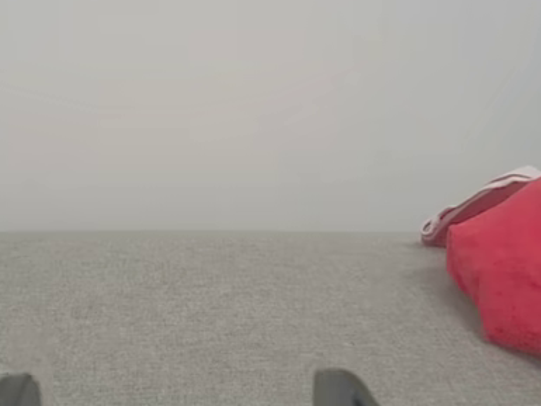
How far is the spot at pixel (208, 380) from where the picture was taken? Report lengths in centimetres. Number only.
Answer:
30.6
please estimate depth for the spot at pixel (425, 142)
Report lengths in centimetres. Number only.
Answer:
71.9
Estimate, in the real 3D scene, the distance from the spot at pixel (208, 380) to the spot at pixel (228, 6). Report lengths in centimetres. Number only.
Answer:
41.0
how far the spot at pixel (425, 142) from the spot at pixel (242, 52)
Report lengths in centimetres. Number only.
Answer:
20.6
